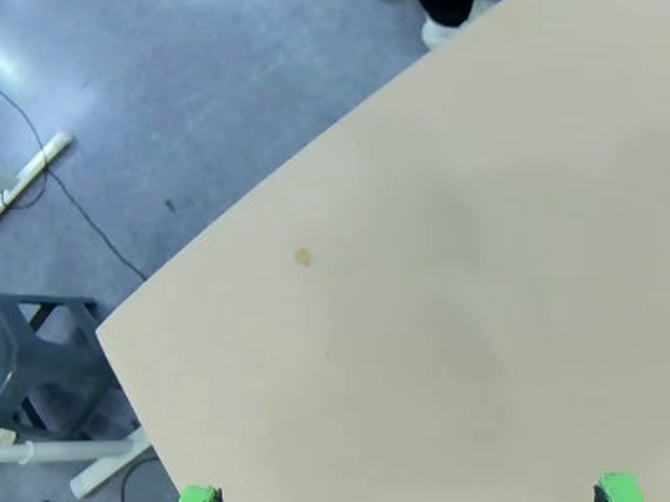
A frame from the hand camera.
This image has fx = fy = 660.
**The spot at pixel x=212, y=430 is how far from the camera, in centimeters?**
around 66.6 centimeters

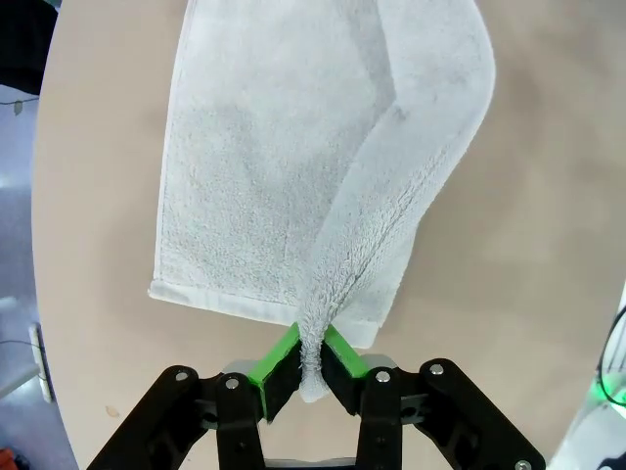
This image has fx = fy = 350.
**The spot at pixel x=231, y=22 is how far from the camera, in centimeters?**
around 24.1 centimeters

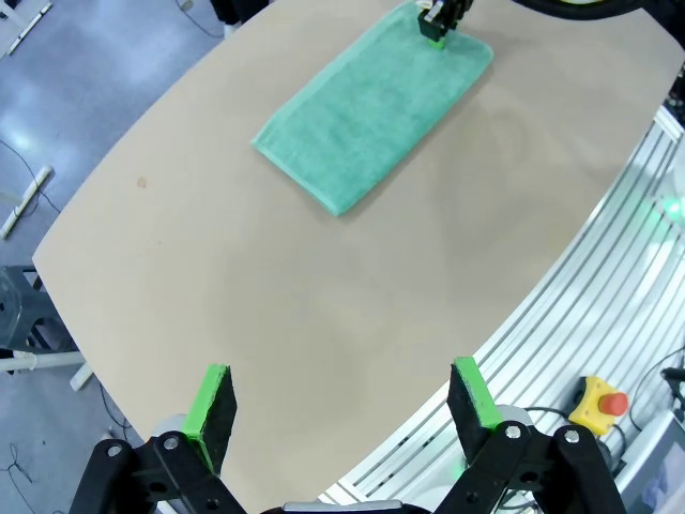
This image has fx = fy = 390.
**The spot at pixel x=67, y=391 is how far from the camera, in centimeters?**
around 140.4 centimeters

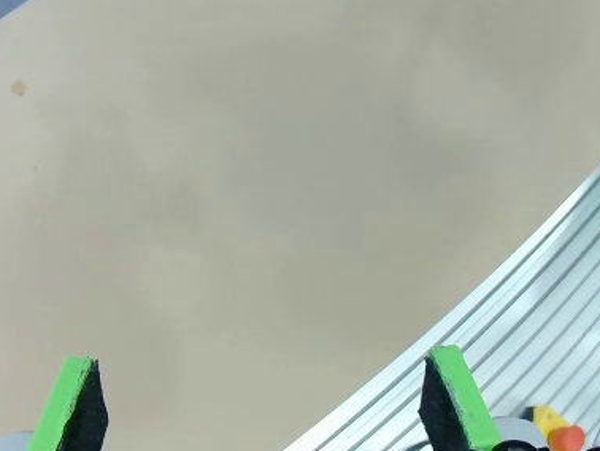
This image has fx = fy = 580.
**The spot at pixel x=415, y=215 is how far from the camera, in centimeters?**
around 62.5 centimeters

